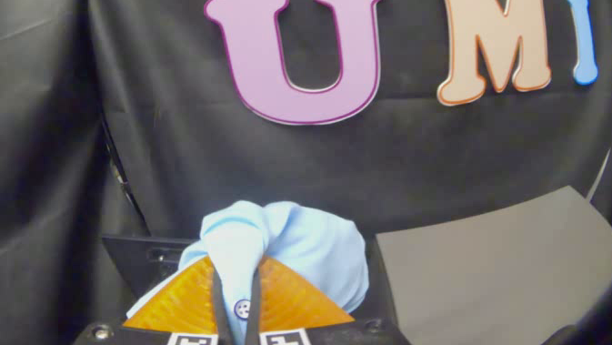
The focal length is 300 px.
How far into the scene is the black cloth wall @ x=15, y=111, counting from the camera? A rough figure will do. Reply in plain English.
Roughly 28 cm from the viewpoint.
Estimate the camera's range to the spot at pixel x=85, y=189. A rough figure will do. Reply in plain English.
I'd say 44 cm.
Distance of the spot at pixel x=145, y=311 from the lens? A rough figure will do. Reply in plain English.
8 cm.
